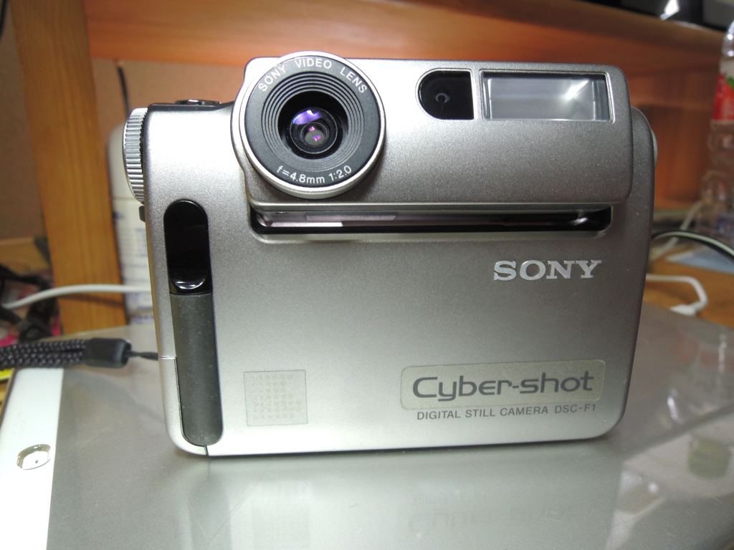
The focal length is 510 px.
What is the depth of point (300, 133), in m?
0.087
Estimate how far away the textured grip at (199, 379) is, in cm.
10.5
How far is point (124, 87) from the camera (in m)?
0.448
